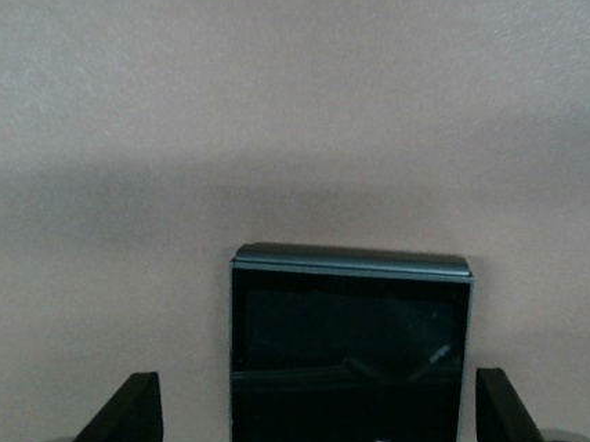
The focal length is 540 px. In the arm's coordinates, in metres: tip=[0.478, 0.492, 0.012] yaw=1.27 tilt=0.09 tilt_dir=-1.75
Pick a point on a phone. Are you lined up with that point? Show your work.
Phone: at (351, 377)
Where the gripper would land: (318, 380)
Offset right in the image ≈ 0.011 m
Offset up in the image ≈ 0.002 m
Image right, in the arm's axes = (cos(yaw), sin(yaw)) = (cos(1.27), sin(1.27)) = (0.296, 0.955)
Image up, in the arm's axes = (-sin(yaw), cos(yaw)) = (-0.955, 0.296)
Move = offset right * image right + offset up * image up = 0.011 * (0.296, 0.955) + 0.002 * (-0.955, 0.296) = (0.001, 0.011) m
New position = tip + move = (0.478, 0.492) + (0.001, 0.011) = (0.479, 0.503) m
Distance to move = sqrt(0.001^2 + 0.011^2) = 0.011 m
Lined up (within 0.02 m)? 0.011 < 0.02, so yes
